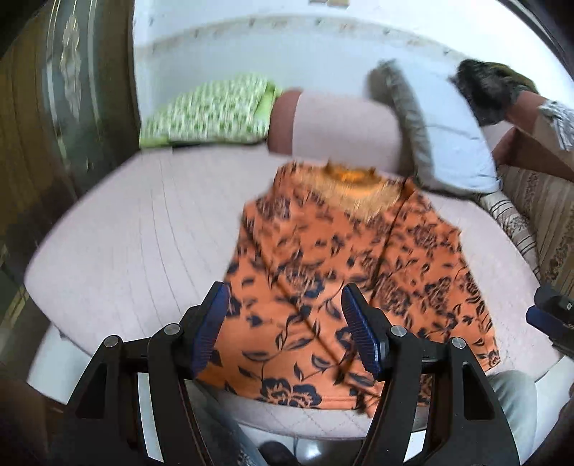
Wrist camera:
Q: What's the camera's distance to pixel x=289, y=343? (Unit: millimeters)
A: approximately 246 millimeters
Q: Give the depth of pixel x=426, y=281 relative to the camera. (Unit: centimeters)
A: approximately 30.3 centimeters
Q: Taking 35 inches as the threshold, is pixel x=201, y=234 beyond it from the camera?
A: no
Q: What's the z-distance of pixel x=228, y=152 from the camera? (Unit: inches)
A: approximately 28.7 inches
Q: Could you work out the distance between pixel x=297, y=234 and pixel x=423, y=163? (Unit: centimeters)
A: approximately 45.9 centimeters
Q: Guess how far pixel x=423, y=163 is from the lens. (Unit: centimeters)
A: approximately 53.3 centimeters
